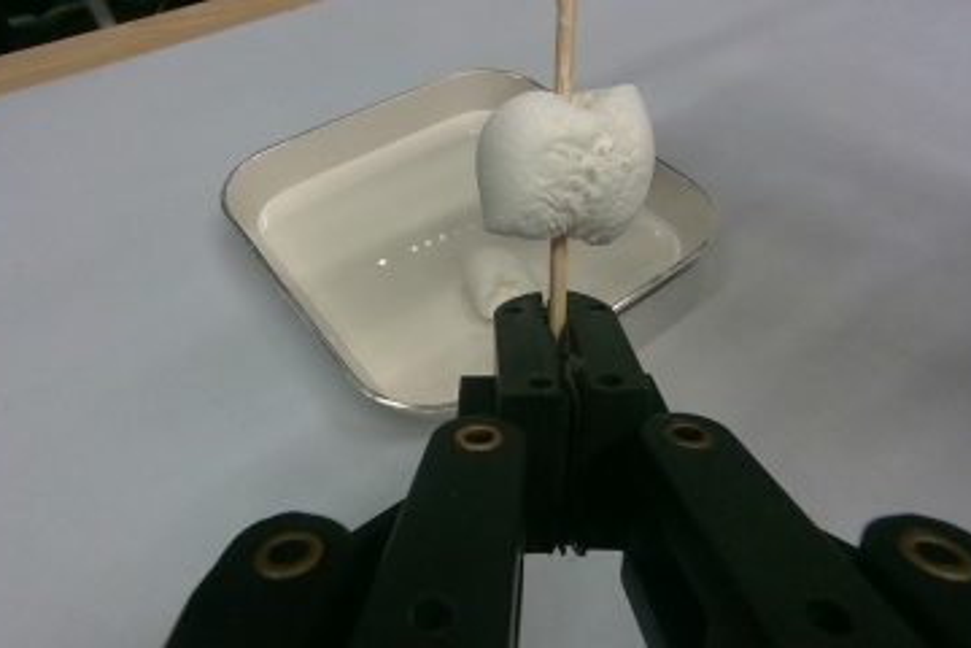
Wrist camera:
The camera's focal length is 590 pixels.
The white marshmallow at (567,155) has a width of 2 centimetres.
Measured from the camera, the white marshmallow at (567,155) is 10 centimetres away.
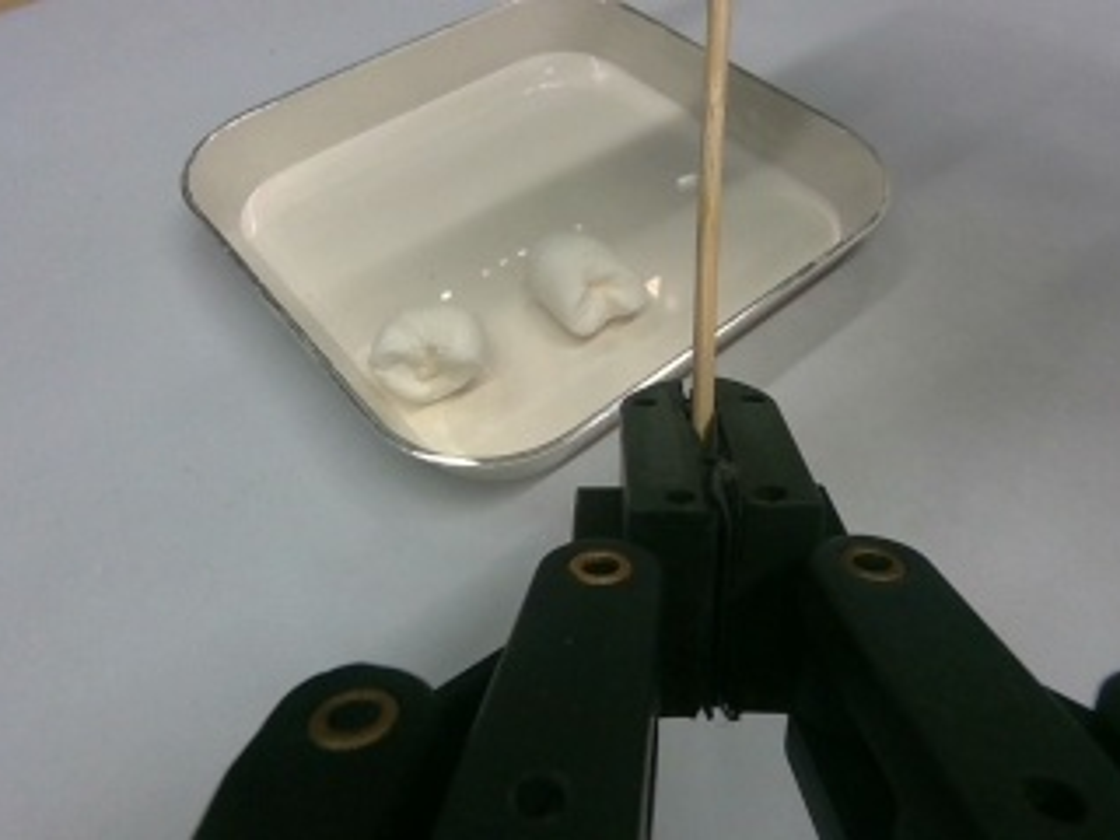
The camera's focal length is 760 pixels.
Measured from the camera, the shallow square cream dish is 23 centimetres away.
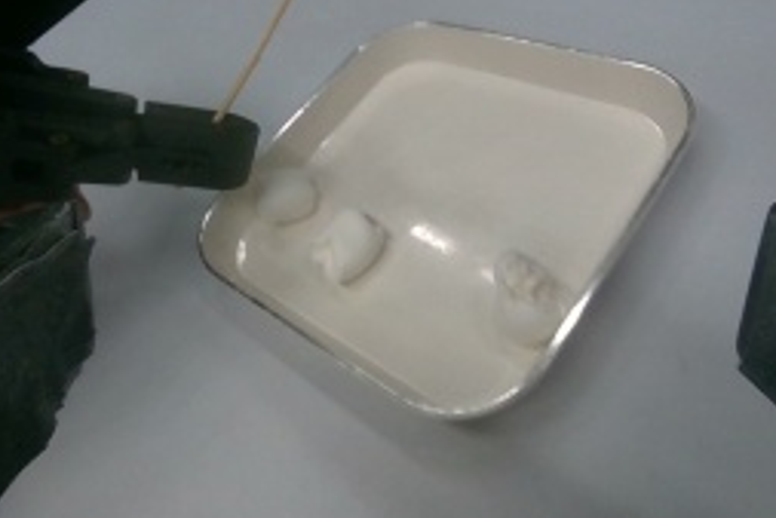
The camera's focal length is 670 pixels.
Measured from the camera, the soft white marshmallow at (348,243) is 24 centimetres away.
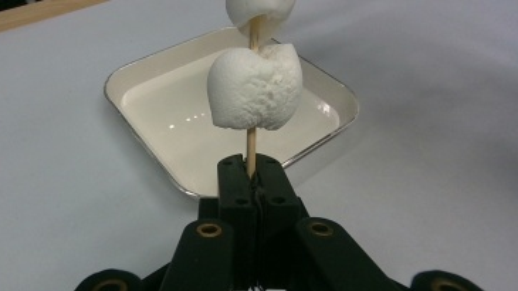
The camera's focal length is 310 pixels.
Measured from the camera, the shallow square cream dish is 26 centimetres away.
